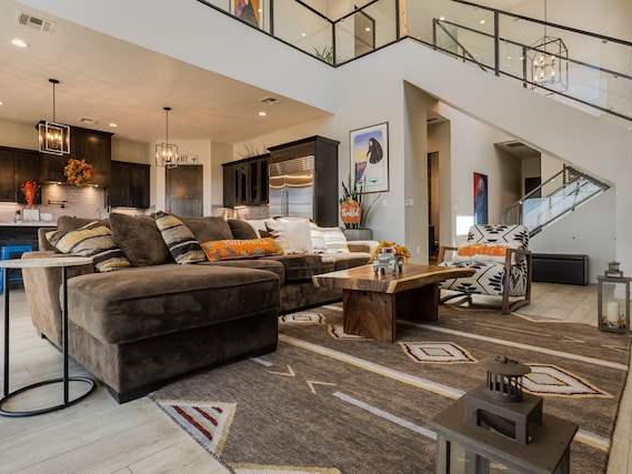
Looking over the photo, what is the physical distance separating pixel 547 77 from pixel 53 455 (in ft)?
21.6

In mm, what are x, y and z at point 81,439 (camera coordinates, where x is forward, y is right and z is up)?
(1347, -886, -764)

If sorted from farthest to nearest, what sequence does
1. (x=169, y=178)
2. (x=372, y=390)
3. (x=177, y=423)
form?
(x=169, y=178)
(x=372, y=390)
(x=177, y=423)

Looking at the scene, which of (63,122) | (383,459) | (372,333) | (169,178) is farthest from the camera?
(169,178)

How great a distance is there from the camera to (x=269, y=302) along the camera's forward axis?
2.14 meters

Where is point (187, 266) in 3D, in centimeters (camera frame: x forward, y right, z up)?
(235, -85, -20)

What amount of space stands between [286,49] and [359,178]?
7.40 ft

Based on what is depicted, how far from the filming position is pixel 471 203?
7.77m

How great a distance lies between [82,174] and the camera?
6882mm

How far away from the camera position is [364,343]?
246 centimetres

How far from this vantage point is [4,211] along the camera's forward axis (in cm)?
679

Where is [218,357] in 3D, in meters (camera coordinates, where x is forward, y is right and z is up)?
(1.94, -0.53, -0.66)

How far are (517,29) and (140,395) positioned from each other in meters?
6.47

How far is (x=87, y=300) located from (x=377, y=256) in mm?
1913

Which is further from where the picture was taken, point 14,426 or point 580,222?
point 580,222

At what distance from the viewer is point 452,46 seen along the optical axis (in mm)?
5457

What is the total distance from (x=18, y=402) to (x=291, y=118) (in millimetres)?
5741

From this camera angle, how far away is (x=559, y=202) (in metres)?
5.98

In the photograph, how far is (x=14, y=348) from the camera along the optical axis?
2416 millimetres

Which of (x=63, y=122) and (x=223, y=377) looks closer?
(x=223, y=377)

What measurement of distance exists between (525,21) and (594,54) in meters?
1.11

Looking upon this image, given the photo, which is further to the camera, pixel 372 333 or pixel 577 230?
pixel 577 230

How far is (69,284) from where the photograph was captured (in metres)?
1.82
